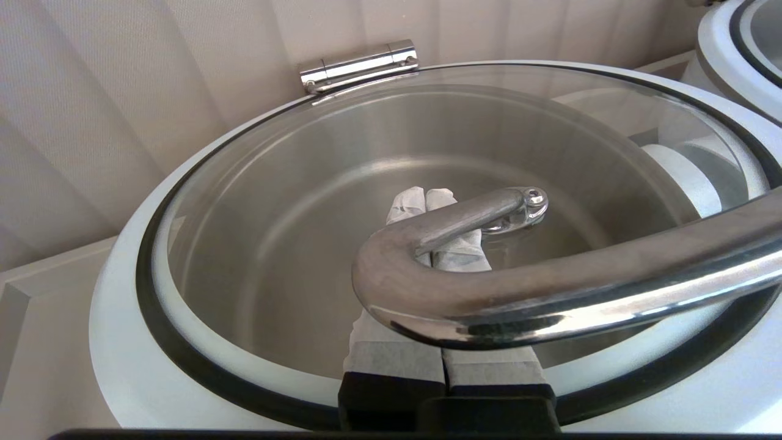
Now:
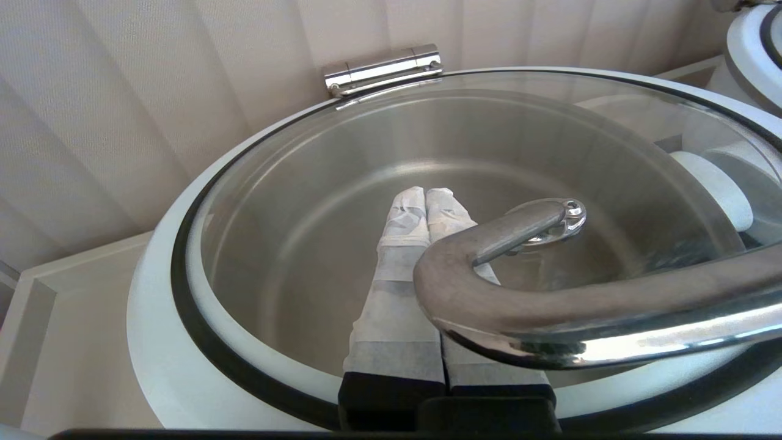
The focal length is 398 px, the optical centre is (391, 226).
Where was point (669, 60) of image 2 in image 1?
[646, 53]
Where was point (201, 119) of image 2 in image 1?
[175, 117]
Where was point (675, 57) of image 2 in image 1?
[651, 51]
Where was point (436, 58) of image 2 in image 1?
[412, 54]
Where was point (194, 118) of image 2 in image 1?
[168, 117]
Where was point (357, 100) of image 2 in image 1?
[333, 95]
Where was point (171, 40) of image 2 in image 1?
[141, 36]
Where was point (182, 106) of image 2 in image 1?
[155, 104]
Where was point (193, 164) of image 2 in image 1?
[169, 163]
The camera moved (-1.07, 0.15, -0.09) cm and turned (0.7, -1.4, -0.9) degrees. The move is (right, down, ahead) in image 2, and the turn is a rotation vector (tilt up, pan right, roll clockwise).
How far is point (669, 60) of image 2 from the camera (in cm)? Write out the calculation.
In image 1: (646, 53)
Lens distortion: small
Without the rotation = (646, 53) rotated by (-0.7, 1.4, 0.9) degrees = (661, 60)
Shift in x = 661 − 669 = -8 px, too small to triangulate
Depth by eye ≈ 50.0 cm
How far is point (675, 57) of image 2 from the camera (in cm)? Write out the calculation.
In image 1: (651, 51)
Lens distortion: small
Without the rotation = (651, 51) rotated by (-0.7, 1.4, 0.9) degrees = (666, 58)
Shift in x = 666 − 675 = -9 px, too small to triangulate
Depth by eye ≈ 50.1 cm
